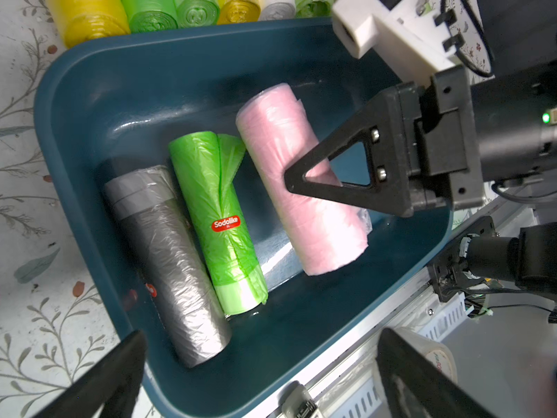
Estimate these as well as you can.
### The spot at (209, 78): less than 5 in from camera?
No.

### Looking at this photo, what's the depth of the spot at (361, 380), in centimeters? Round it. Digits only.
31

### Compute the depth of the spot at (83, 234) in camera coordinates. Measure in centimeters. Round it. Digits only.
12

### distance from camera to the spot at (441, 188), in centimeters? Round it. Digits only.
13

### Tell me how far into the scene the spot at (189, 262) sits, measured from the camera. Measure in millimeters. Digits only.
178

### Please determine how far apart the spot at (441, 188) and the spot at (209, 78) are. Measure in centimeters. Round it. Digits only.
19

